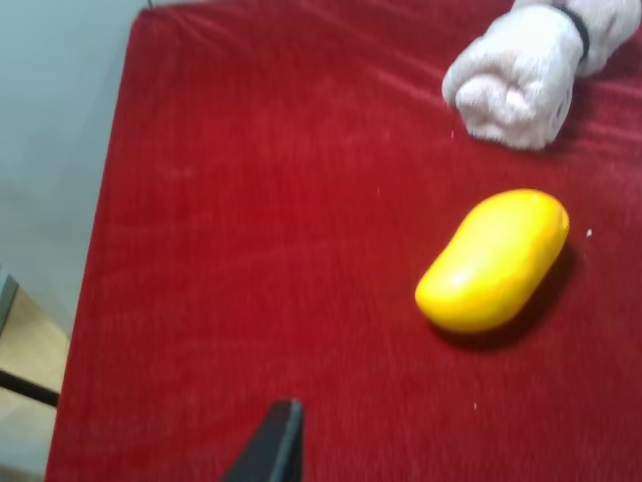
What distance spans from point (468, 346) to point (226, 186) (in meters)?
0.205

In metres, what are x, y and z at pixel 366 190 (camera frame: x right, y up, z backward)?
(0.028, 0.040, -0.437)

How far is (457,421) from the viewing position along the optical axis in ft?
1.113

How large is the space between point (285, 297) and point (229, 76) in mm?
221

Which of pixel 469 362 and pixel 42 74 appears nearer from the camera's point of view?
pixel 469 362

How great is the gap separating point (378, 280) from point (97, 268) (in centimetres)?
18.6

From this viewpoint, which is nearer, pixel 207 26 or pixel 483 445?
pixel 483 445

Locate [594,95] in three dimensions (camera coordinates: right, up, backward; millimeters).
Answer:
(210, 118, -483)

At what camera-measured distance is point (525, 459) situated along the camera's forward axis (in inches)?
12.84

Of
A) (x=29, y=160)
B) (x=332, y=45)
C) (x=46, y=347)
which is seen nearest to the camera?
(x=332, y=45)

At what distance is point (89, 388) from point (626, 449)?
0.302m

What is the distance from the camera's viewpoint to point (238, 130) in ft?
1.560

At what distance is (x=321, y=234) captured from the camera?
416 mm

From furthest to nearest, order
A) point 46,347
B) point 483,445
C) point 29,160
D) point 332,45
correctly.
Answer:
point 46,347, point 29,160, point 332,45, point 483,445

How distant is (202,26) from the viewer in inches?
21.80

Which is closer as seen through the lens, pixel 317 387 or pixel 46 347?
pixel 317 387

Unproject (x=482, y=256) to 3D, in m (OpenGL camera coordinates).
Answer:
(0.089, -0.006, -0.351)

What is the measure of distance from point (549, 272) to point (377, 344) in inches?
4.82

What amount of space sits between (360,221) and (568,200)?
5.71 inches

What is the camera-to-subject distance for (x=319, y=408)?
34.6 cm

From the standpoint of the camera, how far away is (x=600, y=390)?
0.347 meters

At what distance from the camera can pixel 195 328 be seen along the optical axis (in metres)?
0.378

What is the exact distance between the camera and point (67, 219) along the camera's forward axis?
2.762ft
